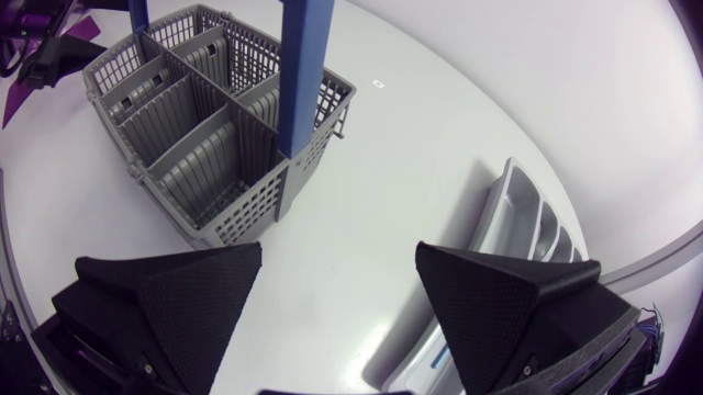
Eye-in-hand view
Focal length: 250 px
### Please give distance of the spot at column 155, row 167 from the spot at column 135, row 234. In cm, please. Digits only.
11.1

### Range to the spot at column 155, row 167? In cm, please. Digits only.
13.6

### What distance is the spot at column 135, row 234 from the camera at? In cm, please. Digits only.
18.4

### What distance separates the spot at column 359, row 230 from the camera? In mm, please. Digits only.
259

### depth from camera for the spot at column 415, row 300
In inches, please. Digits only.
9.4

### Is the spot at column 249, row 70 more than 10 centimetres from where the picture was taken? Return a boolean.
true

